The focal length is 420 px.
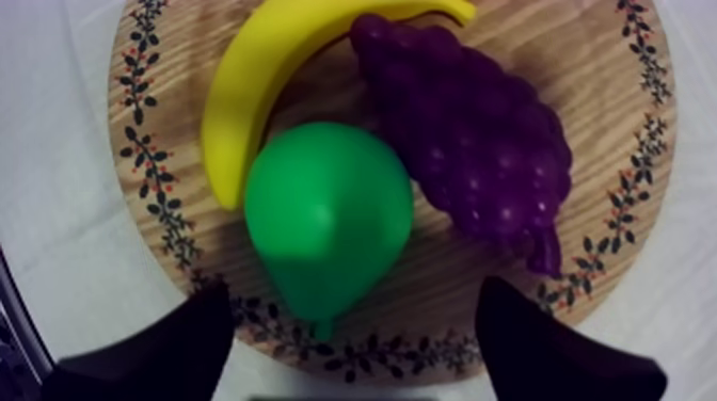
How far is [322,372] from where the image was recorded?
0.601 feet

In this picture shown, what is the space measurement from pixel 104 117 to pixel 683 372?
0.383 m

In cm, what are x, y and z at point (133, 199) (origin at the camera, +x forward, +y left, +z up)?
(18.2, 11.7, 0.1)

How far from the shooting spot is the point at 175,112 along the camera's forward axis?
0.182 m

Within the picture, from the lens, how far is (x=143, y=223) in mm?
182

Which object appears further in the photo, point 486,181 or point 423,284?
point 423,284

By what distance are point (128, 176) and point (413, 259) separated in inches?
5.72

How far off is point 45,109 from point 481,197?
0.242m

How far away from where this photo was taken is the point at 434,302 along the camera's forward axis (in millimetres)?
186

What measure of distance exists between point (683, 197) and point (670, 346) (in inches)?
3.63

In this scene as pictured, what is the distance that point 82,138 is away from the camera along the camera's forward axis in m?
0.188

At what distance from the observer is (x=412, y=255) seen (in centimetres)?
18.8

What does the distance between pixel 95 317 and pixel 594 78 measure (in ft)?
0.990

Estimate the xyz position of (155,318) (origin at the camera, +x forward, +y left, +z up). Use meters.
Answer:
(0.194, 0.115, -0.062)

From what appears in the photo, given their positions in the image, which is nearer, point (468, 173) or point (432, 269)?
point (468, 173)

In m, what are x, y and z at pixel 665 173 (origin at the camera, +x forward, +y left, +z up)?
(0.177, -0.154, 0.015)

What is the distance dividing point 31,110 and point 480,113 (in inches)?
9.89

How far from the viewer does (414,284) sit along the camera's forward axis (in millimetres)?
187

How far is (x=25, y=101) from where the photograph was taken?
0.609 feet

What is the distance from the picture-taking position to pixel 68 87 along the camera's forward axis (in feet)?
0.609

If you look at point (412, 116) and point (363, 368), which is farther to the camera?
point (363, 368)
